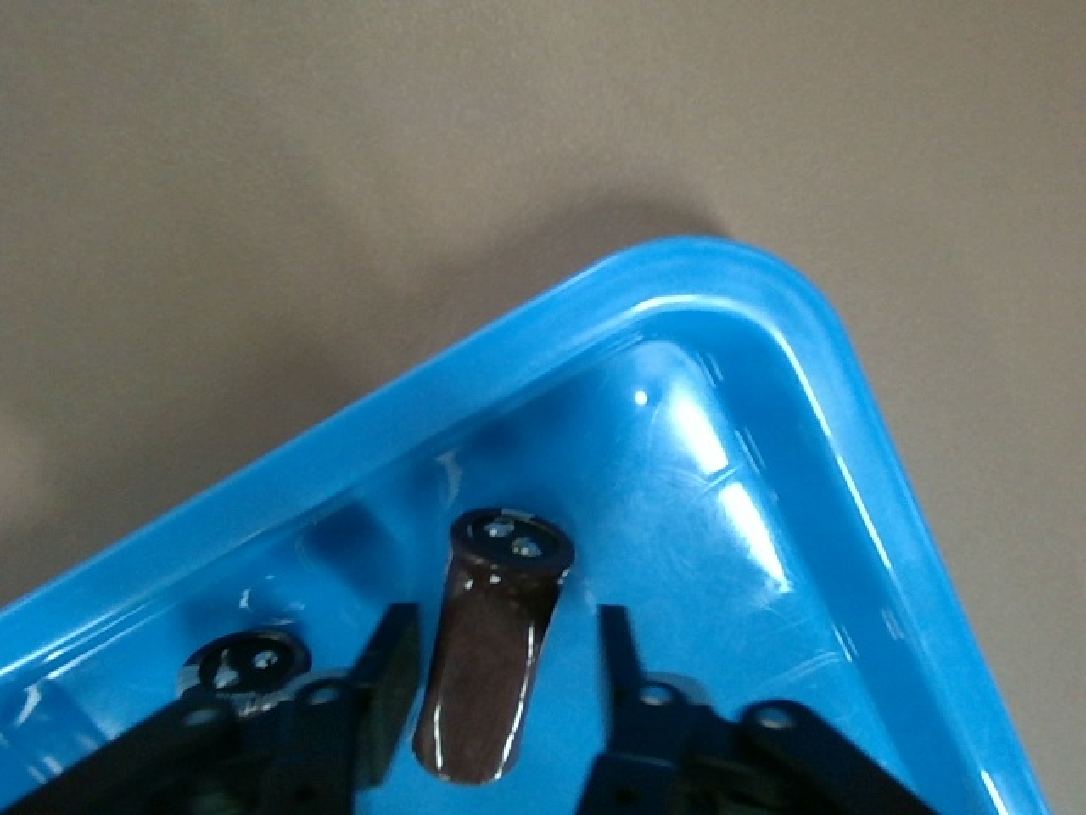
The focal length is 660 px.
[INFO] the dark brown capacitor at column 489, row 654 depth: 14 centimeters.
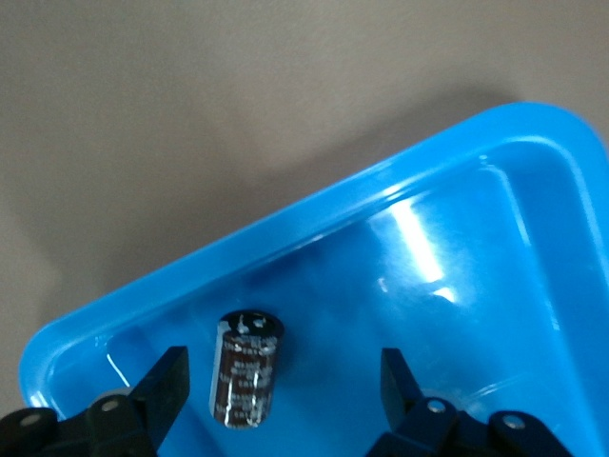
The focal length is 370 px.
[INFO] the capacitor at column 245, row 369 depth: 16 centimeters.
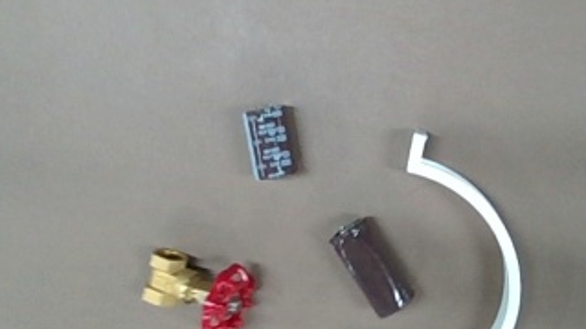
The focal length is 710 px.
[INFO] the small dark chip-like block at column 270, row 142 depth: 47 centimeters.
